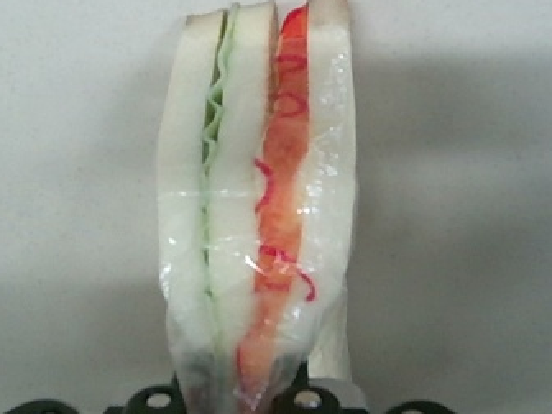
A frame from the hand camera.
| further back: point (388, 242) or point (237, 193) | point (388, 242) |
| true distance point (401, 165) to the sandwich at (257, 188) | 0.075 m |
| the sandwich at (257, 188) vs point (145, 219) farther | point (145, 219) |
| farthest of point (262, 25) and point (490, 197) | point (490, 197) |
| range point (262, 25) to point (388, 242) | 0.084 m |
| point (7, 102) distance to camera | 0.199 m |
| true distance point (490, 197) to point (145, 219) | 0.112 m |
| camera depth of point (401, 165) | 0.201 m |
